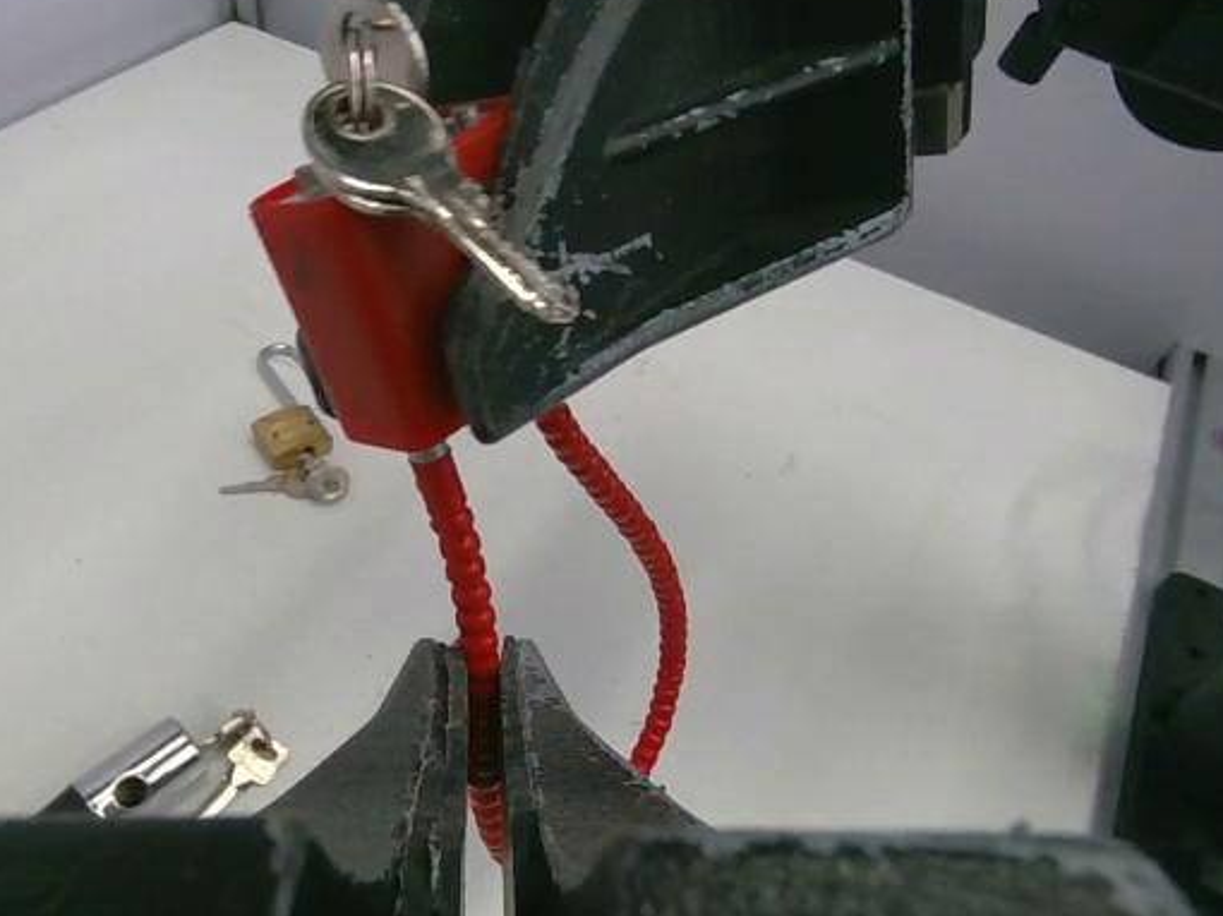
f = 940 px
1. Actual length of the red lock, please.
3cm.
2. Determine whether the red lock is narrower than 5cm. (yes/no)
Yes.
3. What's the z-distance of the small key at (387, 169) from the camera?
9cm.
